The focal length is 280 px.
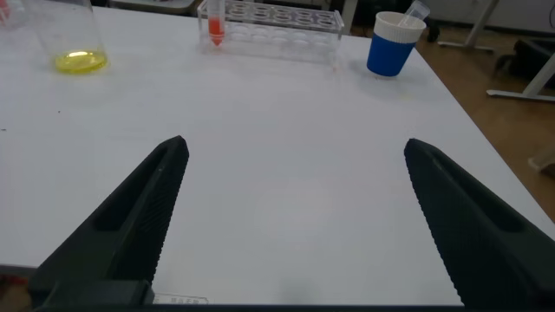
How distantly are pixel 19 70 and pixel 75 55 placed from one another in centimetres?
8.9

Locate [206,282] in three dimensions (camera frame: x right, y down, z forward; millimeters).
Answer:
(-54, 97, 220)

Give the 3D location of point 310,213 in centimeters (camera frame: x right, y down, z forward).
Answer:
(3.4, 5.3, 27.6)

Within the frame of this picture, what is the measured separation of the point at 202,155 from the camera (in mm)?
318

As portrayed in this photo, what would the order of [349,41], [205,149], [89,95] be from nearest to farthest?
[205,149] → [89,95] → [349,41]

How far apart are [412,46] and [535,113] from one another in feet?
7.132

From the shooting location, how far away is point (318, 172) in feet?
1.038

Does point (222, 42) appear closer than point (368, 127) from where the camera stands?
No

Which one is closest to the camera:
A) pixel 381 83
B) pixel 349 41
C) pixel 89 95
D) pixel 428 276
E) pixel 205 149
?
pixel 428 276

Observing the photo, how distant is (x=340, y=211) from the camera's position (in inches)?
11.06

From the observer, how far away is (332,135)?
36.7 cm

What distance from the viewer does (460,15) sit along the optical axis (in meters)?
3.163

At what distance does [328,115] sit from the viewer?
0.398 m

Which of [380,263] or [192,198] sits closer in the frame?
[380,263]

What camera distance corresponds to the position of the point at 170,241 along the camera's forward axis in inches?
9.49

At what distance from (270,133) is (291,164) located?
0.057 m

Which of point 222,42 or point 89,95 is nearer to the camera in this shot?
point 89,95

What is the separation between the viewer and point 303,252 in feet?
0.806

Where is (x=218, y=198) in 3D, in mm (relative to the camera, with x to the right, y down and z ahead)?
(-57, 38, 278)

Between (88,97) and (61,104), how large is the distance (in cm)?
3.2

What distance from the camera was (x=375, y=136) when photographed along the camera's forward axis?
1.227ft

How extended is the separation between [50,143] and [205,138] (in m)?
0.168

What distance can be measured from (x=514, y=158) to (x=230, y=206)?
1868 millimetres
